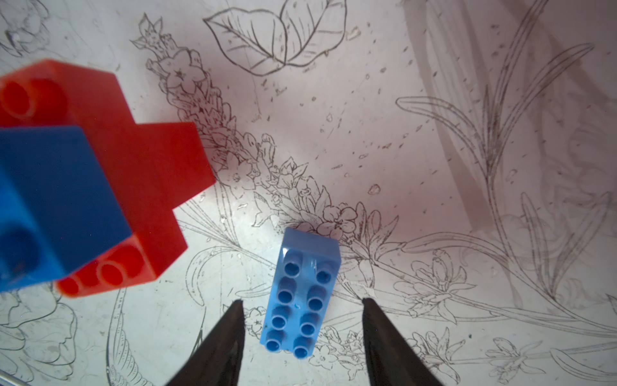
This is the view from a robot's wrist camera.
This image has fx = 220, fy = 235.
> What's the depth of the spot at x=455, y=225 in this frame?
121 mm
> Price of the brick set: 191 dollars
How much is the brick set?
191 dollars
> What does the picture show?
A blue toy brick lies between two dark gripper fingers on a pale surface with a leaf and flower pattern, with joined red and blue bricks at the left.
> What's the distance from my viewpoint to the long blue brick at pixel x=301, y=298?
114 mm
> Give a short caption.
Toy bricks on a floral-patterned surface
> The spot at x=548, y=227 is how far from the camera?
119 mm
> Check whether the spot at x=475, y=273 lies at a greater depth than the spot at x=454, y=44.
yes
